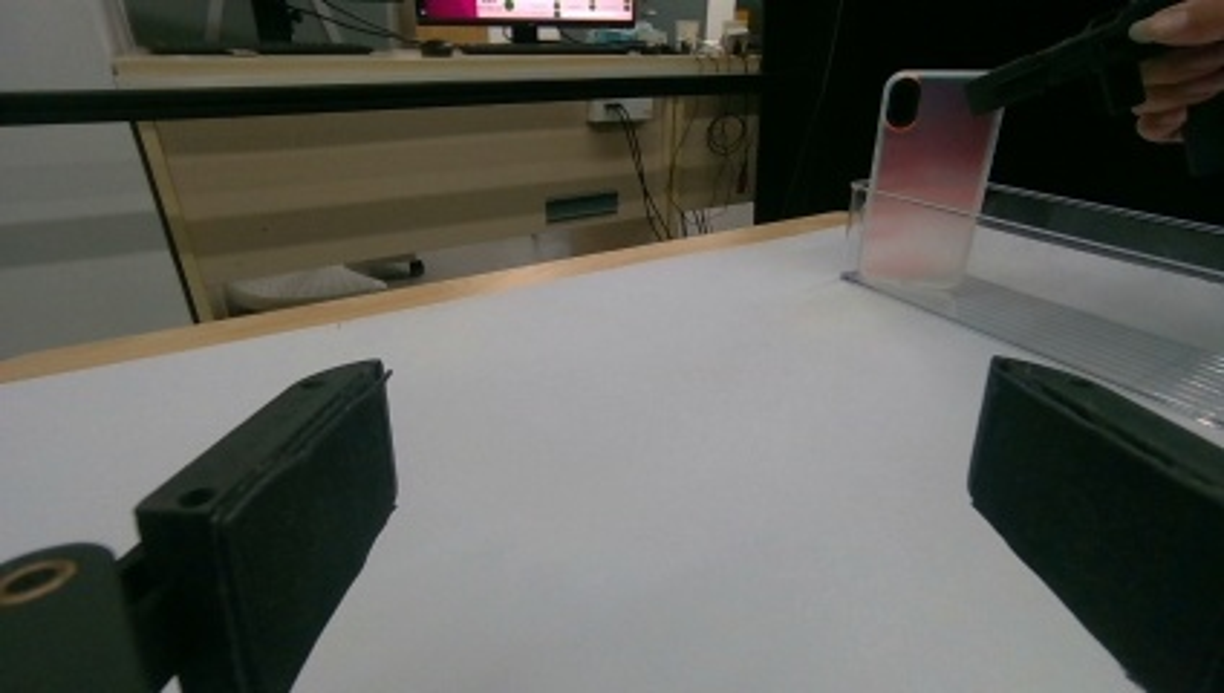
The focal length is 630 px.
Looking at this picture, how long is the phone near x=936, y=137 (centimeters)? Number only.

14.1

